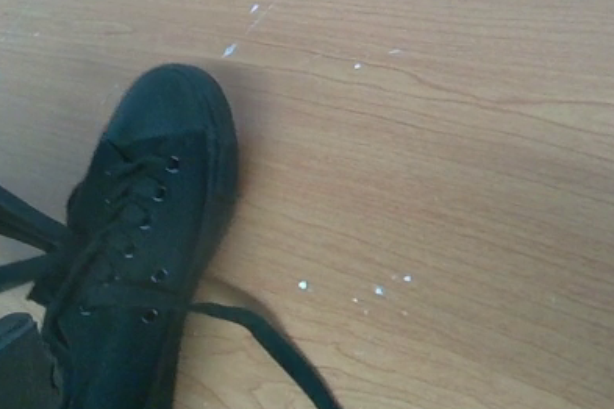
[request] The gripper needs to line up with the shoe; what side-to-side move does that take in millimetres? Roughly is fine.
[reply] 100 mm left
[request] Given the gripper's current pointing direction, how far ahead of the fingertips is the shoe in millimetres? Roughly is fine.
[reply] Roughly 203 mm
